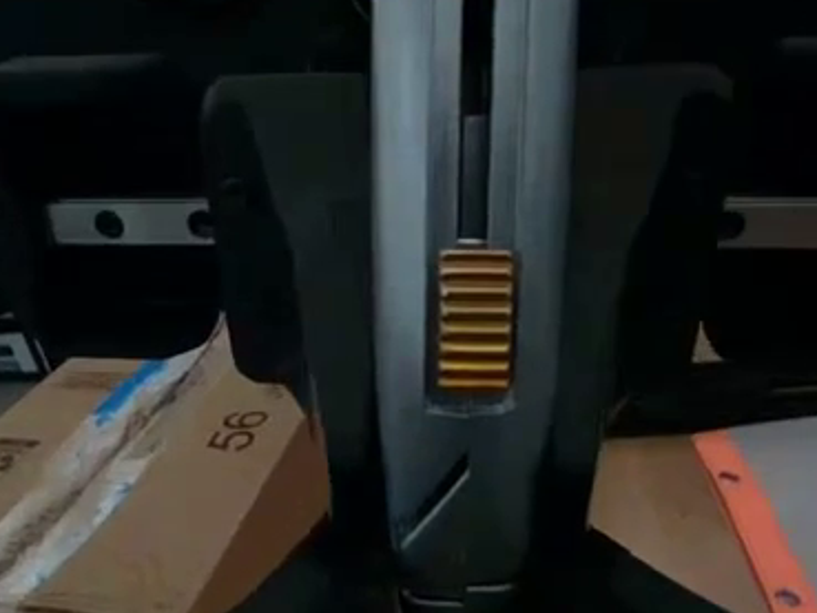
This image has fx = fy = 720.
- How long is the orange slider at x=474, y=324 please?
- 0.015 meters.
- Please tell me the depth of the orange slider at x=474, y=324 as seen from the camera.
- 0.072 meters.
